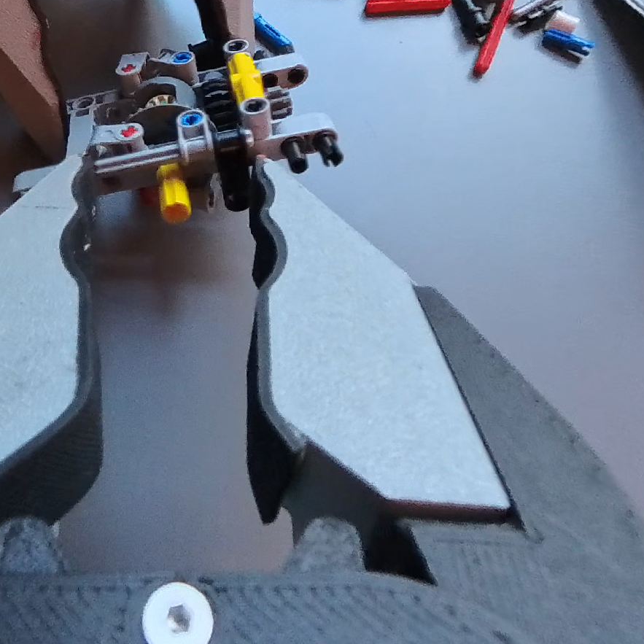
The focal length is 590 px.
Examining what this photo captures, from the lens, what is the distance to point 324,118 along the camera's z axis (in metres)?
0.15

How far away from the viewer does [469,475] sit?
76 millimetres

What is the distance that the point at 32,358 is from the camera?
0.07 m

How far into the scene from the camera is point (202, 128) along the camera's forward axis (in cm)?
13.6

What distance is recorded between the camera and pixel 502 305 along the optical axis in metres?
0.19

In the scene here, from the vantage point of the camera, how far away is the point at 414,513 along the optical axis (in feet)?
0.23

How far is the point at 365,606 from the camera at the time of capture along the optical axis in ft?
0.19

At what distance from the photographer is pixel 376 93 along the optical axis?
20.1 cm

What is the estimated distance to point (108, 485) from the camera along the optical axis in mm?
148
